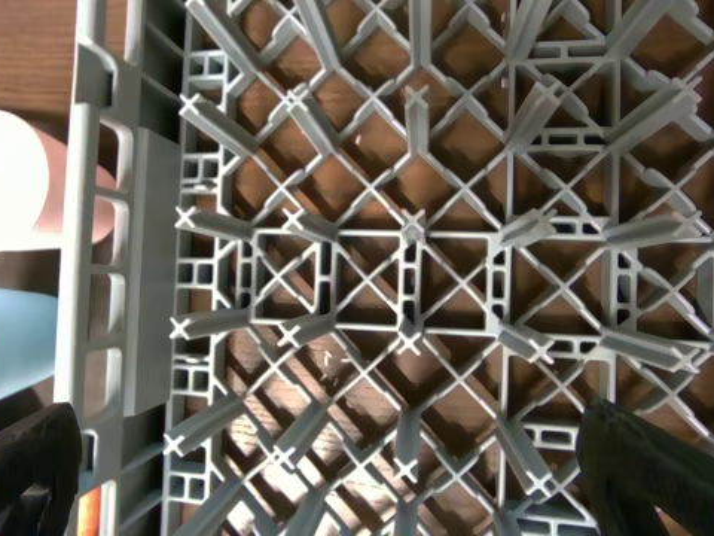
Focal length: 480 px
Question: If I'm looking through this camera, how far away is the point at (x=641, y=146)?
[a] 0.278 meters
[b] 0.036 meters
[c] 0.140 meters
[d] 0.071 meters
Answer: [a] 0.278 meters

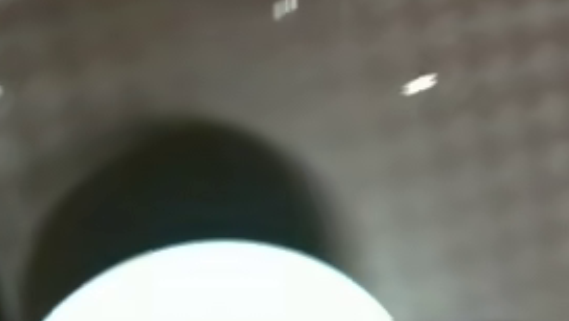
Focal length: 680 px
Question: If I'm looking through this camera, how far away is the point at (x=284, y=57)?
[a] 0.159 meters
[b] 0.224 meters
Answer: [b] 0.224 meters

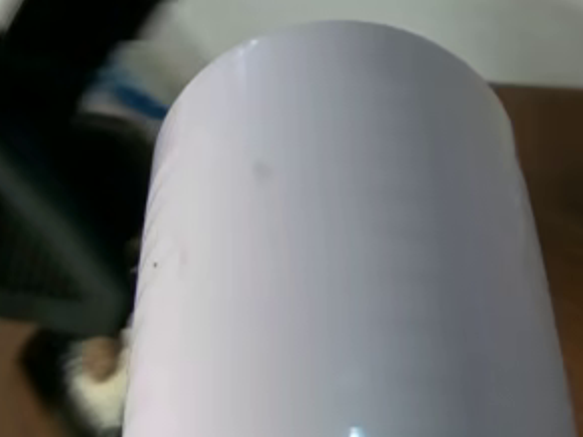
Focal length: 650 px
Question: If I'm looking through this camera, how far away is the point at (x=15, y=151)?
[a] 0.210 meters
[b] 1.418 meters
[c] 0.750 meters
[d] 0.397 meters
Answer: [a] 0.210 meters

